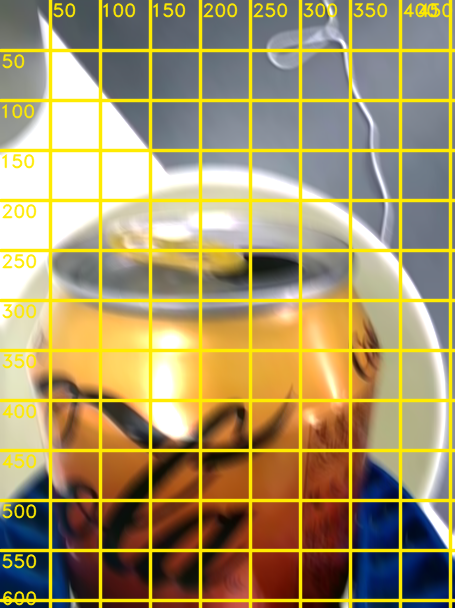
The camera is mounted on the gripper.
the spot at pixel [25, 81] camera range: 35 centimetres
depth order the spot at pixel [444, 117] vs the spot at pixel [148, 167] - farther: the spot at pixel [444, 117]
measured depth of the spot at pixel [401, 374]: 24 centimetres
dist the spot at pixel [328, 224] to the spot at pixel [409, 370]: 8 centimetres
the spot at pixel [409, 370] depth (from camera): 23 centimetres
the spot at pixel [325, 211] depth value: 21 centimetres
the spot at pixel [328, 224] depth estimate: 22 centimetres
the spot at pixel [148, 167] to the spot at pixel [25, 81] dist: 12 centimetres
